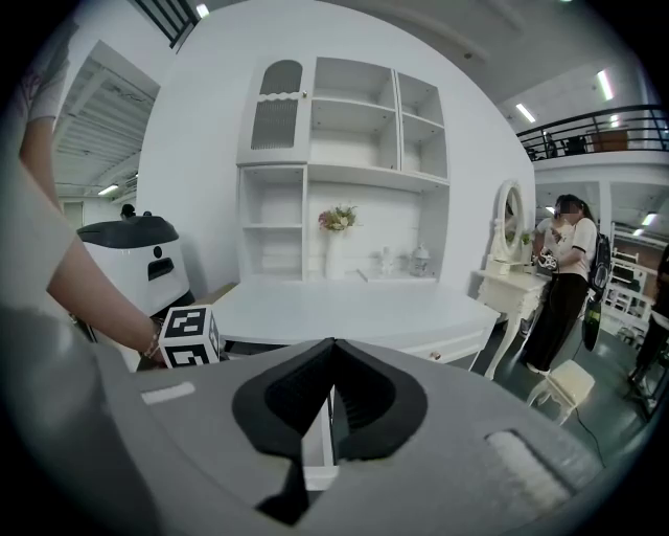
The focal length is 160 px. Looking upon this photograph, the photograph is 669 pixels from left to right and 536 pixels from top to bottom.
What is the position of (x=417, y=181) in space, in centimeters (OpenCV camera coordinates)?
(39.8, -39.4, 66.0)

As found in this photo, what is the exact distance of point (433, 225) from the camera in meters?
0.77

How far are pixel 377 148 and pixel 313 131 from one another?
37.6cm

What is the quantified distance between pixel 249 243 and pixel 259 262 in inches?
6.56

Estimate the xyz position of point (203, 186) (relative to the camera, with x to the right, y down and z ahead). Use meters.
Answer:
(-0.777, -0.453, 0.718)

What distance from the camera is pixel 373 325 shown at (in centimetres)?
39.3

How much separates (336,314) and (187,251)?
103.7cm

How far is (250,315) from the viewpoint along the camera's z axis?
1.306ft

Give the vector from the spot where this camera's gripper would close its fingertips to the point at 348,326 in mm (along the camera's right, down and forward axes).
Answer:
(42, 107, 279)

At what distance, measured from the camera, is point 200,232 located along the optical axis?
0.78 m

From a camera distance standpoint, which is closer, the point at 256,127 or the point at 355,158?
the point at 256,127

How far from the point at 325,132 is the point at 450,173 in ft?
2.26

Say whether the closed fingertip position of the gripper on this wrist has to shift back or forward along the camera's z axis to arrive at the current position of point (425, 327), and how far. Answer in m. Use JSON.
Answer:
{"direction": "forward", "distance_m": 0.272}

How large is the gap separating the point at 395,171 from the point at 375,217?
0.30 metres

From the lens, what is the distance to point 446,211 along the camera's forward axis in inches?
26.39

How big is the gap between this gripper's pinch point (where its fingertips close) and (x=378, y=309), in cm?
40.6

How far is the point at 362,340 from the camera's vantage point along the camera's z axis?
344 mm

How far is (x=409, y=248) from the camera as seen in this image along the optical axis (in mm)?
929

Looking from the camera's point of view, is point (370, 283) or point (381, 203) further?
point (381, 203)

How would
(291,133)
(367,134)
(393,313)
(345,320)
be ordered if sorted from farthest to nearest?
(367,134)
(291,133)
(393,313)
(345,320)

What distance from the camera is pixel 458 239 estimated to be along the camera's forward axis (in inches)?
37.37

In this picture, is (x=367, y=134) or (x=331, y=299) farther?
(x=367, y=134)

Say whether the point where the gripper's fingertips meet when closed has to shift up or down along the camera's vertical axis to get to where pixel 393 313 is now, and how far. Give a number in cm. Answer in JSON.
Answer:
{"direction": "down", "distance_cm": 9.9}

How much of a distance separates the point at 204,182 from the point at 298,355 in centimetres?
111.4

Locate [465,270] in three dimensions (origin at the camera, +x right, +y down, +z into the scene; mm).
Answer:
(1014, 55, 1018)

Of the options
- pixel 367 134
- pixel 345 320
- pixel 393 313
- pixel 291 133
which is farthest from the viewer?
pixel 367 134

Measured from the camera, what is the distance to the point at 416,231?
2.981ft
